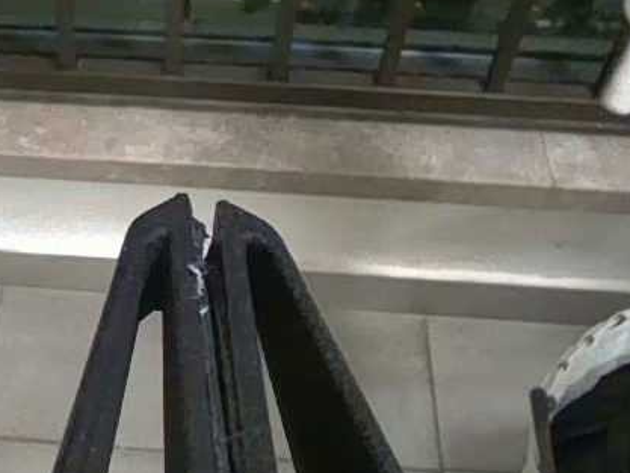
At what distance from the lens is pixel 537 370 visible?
54.86 inches

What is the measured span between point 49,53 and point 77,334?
14.89 inches

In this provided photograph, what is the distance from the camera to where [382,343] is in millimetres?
1383

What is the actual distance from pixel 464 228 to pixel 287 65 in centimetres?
31.3

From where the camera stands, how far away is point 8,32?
1172 mm

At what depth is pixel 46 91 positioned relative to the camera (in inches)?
46.87

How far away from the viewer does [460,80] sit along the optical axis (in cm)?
123.9

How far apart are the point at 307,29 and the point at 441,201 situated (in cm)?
25.9

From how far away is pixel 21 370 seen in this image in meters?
1.267

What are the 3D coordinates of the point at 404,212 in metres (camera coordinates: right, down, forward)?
(0.105, -0.032, 1.291)

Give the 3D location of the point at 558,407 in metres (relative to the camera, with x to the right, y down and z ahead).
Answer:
(0.226, 0.163, 1.007)

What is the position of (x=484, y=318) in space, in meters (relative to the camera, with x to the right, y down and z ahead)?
(0.223, 0.111, 1.429)

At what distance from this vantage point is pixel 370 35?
121.8 centimetres

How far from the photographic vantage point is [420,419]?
1.317 meters

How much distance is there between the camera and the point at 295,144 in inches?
47.75

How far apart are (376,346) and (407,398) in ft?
0.275
